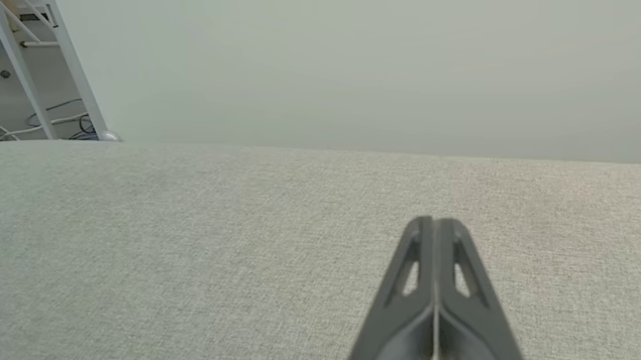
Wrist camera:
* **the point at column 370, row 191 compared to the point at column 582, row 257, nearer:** the point at column 582, row 257
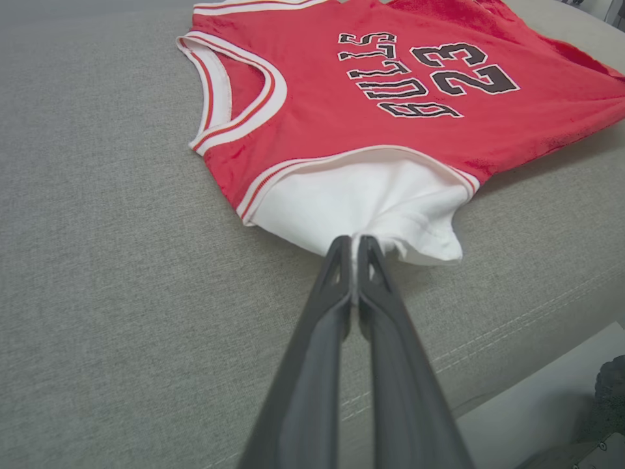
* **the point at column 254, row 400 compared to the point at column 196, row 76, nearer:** the point at column 254, row 400
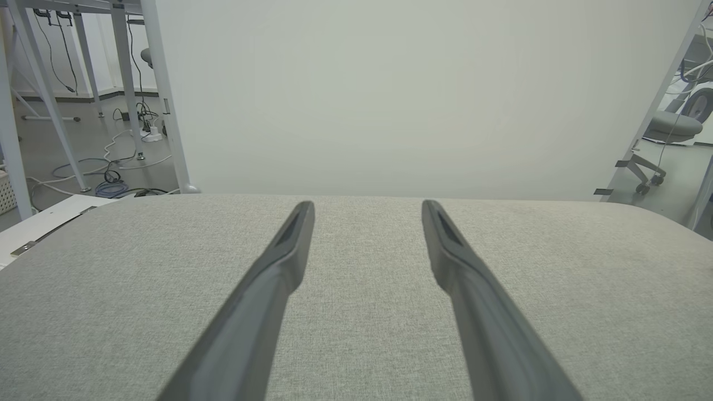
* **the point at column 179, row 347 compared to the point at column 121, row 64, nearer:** the point at column 179, row 347
